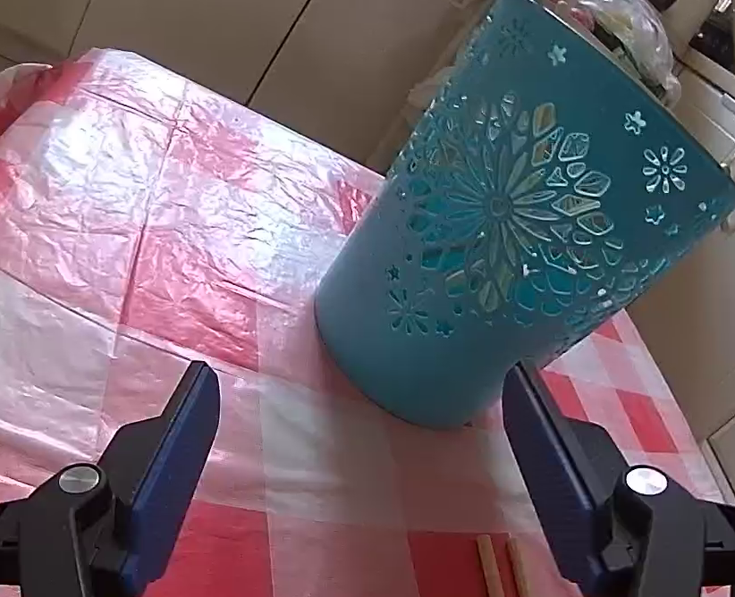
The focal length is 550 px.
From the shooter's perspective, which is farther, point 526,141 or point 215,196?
point 215,196

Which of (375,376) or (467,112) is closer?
(467,112)

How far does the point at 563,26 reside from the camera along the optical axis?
0.464ft

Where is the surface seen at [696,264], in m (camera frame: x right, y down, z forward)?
(0.607, -0.045, 0.889)

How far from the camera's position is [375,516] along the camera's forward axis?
0.19 metres

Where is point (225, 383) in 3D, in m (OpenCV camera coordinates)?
(-0.050, 0.031, 0.189)

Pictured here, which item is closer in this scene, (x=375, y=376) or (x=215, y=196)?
(x=375, y=376)

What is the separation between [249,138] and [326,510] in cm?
22.4

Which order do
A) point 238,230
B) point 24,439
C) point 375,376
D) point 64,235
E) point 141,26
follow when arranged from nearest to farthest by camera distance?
1. point 24,439
2. point 64,235
3. point 375,376
4. point 238,230
5. point 141,26

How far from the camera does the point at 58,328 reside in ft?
0.52

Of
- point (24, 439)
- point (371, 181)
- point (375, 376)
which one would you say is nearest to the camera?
point (24, 439)

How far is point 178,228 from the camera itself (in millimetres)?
226

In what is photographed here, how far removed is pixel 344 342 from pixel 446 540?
0.298ft

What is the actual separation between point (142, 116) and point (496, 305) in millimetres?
206

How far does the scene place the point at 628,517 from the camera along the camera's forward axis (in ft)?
0.24

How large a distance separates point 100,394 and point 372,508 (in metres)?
0.10

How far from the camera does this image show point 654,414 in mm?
381

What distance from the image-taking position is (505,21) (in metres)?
0.16

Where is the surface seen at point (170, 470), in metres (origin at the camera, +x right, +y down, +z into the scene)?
(-0.034, 0.031, 0.088)

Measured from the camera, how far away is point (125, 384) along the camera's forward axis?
161 millimetres

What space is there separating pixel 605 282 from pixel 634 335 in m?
0.34

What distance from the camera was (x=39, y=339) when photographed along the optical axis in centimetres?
15.0

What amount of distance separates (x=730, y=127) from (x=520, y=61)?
100.8 cm
